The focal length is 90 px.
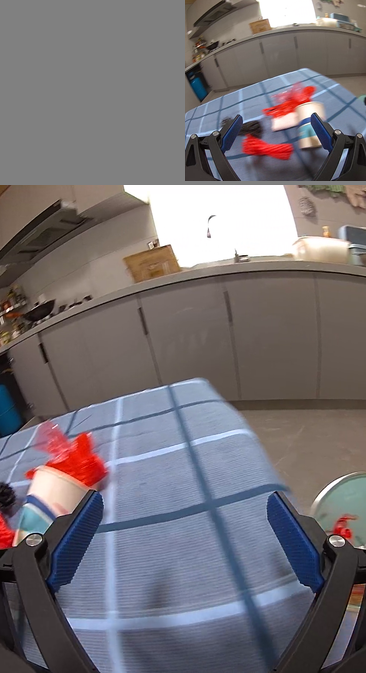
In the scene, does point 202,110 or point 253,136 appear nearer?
point 253,136

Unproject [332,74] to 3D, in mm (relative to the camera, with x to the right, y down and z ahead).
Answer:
(858, -238, 1128)

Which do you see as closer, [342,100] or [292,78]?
[342,100]

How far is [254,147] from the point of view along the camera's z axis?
0.15m

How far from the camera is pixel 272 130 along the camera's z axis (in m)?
0.21

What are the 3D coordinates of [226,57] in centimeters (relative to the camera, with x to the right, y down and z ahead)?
(-73.7, -49.5, 113.4)

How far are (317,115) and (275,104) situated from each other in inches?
7.81

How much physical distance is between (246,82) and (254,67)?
0.30 m

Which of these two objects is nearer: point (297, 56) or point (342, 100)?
point (342, 100)

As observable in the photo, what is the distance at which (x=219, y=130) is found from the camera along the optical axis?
0.761 feet

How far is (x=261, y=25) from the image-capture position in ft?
3.88

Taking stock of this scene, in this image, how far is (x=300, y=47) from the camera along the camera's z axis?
0.98 m

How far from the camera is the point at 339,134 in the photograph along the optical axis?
6.0 centimetres

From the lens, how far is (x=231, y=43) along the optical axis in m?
1.00

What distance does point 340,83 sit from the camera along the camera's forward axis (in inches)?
41.07

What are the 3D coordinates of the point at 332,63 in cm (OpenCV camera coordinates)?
(80.6, -38.1, 102.7)

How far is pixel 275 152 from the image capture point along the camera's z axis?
143 millimetres

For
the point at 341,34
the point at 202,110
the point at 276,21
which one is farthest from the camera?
the point at 276,21

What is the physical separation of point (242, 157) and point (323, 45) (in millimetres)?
1255

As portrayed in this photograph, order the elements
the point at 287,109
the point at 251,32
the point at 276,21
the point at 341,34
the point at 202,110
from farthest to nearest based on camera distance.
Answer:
the point at 251,32, the point at 276,21, the point at 341,34, the point at 202,110, the point at 287,109

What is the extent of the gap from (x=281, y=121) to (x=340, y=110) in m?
0.18

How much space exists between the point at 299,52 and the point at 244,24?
3.950 feet

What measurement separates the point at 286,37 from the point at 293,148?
108.2 centimetres
